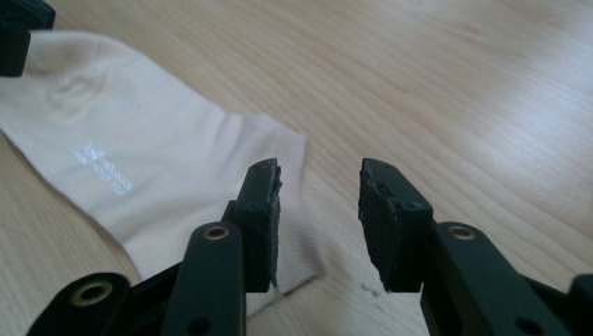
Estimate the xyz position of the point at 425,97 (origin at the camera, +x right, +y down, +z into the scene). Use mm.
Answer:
(78, -42, 183)

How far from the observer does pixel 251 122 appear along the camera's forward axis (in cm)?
16.2

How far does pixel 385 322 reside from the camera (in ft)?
0.382

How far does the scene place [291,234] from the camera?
13.2 cm

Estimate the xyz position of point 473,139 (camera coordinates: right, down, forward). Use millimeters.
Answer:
(98, -16, 168)

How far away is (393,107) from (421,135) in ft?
0.076

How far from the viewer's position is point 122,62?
0.582 ft

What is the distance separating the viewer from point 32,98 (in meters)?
0.163

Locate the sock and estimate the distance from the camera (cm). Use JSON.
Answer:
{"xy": [133, 168], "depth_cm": 14.3}

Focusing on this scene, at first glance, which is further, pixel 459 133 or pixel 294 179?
pixel 459 133

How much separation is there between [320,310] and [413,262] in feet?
0.189

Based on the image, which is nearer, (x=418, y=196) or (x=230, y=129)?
(x=418, y=196)

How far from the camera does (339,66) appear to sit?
0.632 feet

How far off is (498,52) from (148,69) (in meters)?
0.232

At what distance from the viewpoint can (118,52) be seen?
0.593 feet

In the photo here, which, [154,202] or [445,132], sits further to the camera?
[445,132]

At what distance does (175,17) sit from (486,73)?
21.2 cm

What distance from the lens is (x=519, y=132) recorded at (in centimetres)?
17.3
